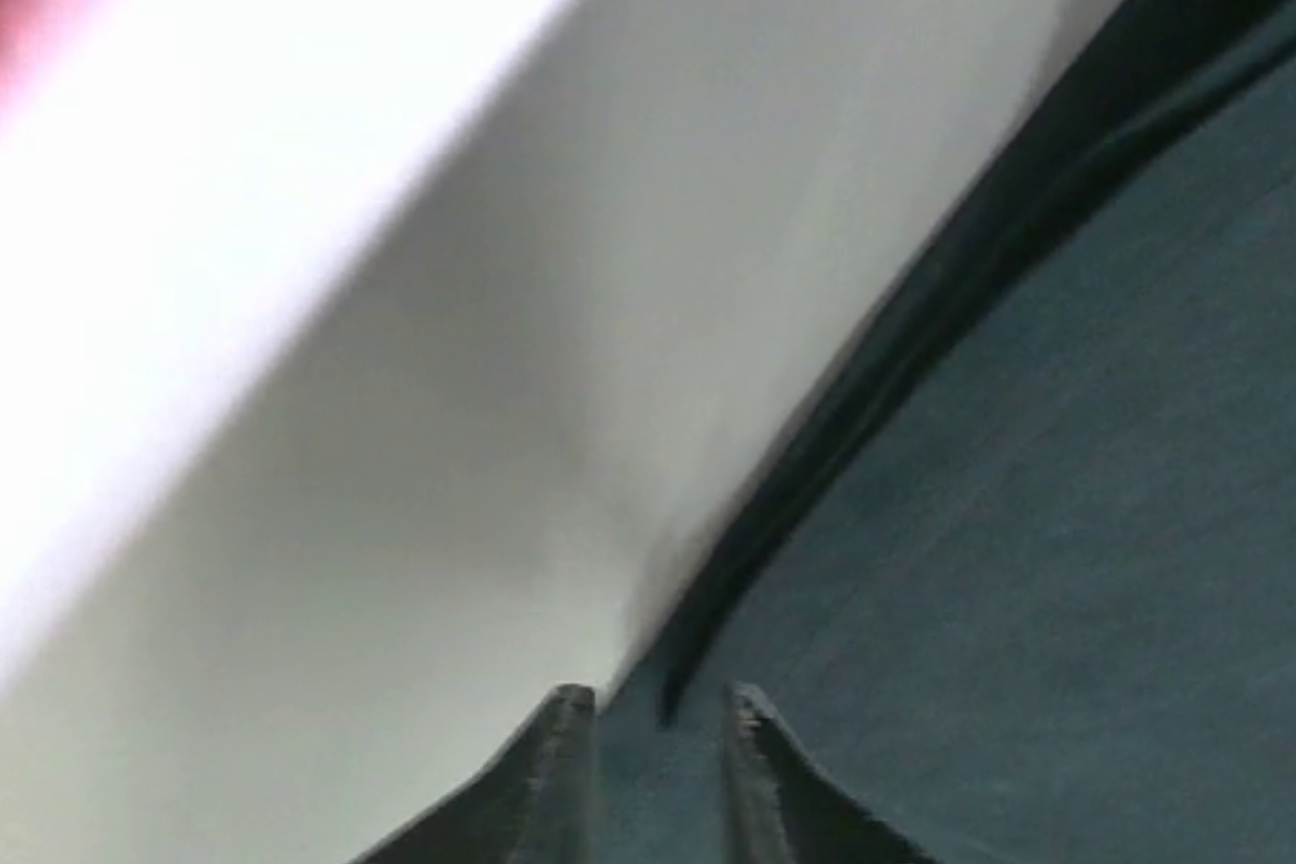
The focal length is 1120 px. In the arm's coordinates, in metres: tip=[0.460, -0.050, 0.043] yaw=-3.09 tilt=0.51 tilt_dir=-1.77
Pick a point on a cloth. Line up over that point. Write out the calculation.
Cloth: pixel (1162, 616)
Spot straight below the gripper: (635, 640)
Error right in the picture ≈ 0.083 m
Error up in the picture ≈ 0.000 m
Picture right, in the arm's axes = (cos(yaw), sin(yaw)) = (cos(-3.09), sin(-3.09)) = (-0.999, -0.052)
Picture up, in the arm's axes = (-sin(yaw), cos(yaw)) = (0.052, -0.999)
Move = error right * picture right + error up * picture up = 0.083 * (-0.999, -0.052) + 0.000 * (0.052, -0.999) = (-0.083, -0.004) m
Target = tip + move = (0.460, -0.050) + (-0.083, -0.004) = (0.377, -0.054) m
Distance to move = sqrt((-0.083)^2 + (-0.004)^2) = 0.083 m
Lined up already (within 0.02 m)? 0.083 >= 0.02, so no
